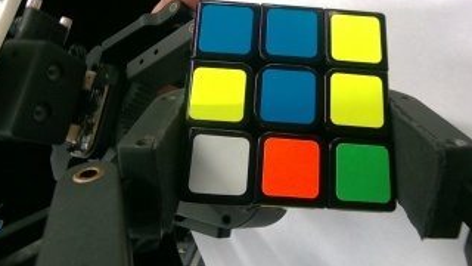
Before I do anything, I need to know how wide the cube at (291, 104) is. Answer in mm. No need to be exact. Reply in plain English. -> The width of the cube at (291, 104) is 53 millimetres.
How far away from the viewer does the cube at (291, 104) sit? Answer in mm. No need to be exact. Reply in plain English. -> The depth of the cube at (291, 104) is 86 millimetres.
